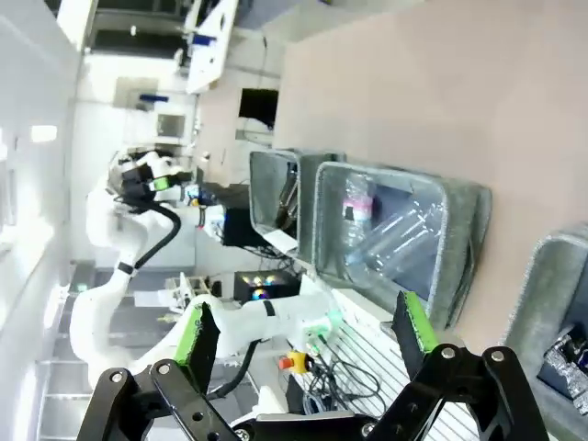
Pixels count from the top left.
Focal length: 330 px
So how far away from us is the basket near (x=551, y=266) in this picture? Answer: about 27.0cm
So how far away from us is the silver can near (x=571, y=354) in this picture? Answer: about 26.5cm
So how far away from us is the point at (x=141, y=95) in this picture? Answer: about 408.5cm
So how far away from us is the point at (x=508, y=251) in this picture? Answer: about 36.0cm
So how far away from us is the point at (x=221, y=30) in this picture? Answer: about 149.0cm
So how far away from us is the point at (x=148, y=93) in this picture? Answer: about 412.0cm
